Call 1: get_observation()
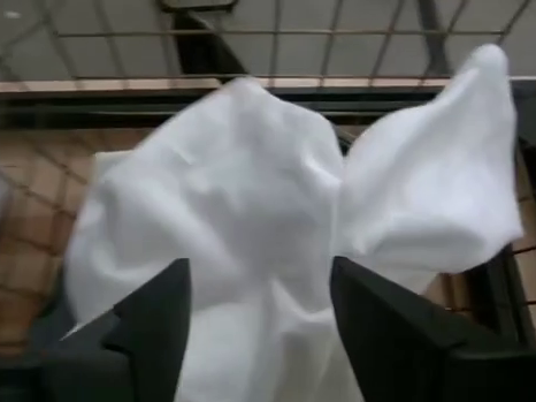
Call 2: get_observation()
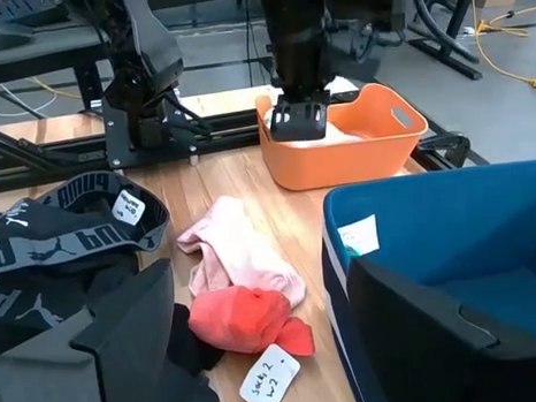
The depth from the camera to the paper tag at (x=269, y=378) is 12 in.
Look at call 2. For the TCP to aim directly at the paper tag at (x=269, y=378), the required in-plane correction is 1 in to the right and 7 in down.
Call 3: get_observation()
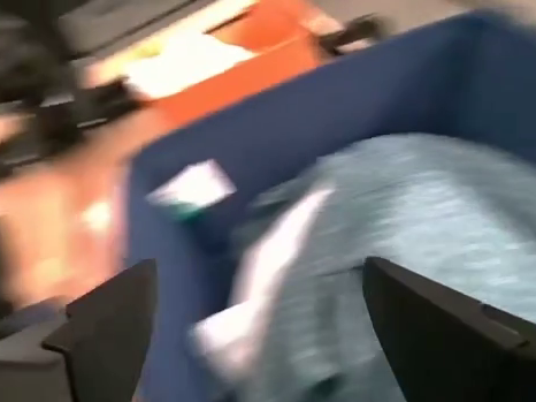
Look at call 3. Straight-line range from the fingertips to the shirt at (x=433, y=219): 5 in.
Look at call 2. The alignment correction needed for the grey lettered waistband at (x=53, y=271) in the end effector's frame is 6 in to the left and 4 in down.
